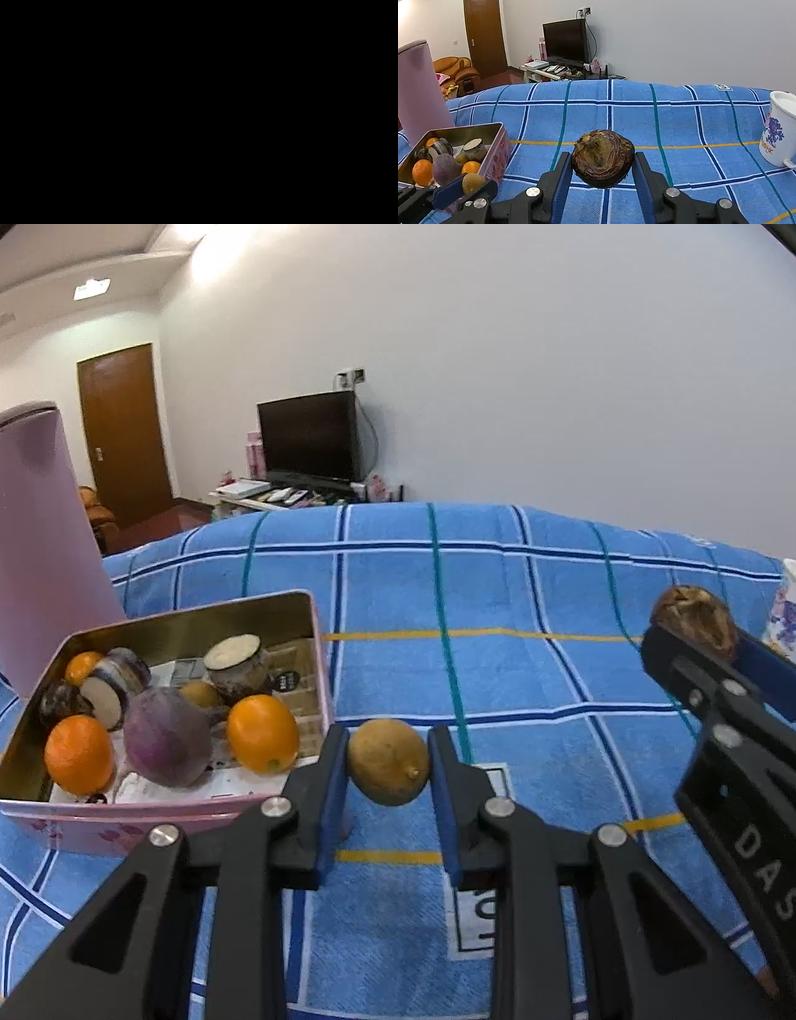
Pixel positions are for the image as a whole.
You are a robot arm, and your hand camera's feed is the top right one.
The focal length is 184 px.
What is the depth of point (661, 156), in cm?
25.1
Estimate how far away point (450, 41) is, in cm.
281.0
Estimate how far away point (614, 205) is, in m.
0.183
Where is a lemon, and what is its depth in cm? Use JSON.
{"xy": [472, 182], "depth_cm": 12.5}
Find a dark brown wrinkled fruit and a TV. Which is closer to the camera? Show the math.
Dark brown wrinkled fruit: pixel (603, 162), depth ≈ 10.4 cm
TV: pixel (566, 42), depth ≈ 185.0 cm
Depths: 10.4 < 185.0
Closer to the camera: dark brown wrinkled fruit
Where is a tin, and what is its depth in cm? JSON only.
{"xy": [501, 140], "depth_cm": 24.4}
